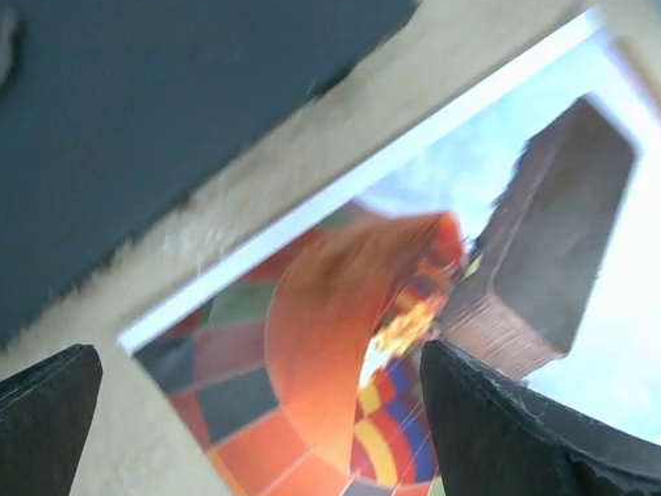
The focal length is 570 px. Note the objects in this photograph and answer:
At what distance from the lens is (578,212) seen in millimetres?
411

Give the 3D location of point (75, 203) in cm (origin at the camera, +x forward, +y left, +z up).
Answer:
(34.7, 16.2, 2.8)

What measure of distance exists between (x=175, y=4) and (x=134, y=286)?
7.46 inches

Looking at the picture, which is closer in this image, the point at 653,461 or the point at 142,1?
the point at 653,461

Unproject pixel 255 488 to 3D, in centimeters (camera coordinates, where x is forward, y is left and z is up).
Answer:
(39.5, 5.4, -17.1)

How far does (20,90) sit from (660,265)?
451 millimetres

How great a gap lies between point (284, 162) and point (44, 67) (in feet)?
0.548

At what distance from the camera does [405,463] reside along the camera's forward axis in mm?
403

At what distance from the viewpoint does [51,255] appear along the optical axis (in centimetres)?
34.6

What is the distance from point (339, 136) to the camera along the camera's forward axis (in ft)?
1.323

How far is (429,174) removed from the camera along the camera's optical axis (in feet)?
1.319

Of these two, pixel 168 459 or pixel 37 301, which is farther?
pixel 168 459

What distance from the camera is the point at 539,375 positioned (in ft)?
1.346

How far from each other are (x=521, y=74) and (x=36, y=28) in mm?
327

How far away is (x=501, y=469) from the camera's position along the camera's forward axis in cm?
9.8

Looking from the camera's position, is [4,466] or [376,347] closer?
[4,466]

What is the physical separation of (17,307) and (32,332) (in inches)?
1.94

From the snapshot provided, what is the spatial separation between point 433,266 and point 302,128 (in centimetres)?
13.4

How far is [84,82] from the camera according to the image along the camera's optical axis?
1.140 ft

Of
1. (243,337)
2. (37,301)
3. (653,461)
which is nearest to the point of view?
(653,461)

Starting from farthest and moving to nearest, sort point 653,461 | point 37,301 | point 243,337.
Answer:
point 243,337, point 37,301, point 653,461

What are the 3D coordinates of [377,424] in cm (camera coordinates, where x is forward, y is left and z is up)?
(40.1, -3.3, -12.5)

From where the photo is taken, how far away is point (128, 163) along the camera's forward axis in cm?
34.9
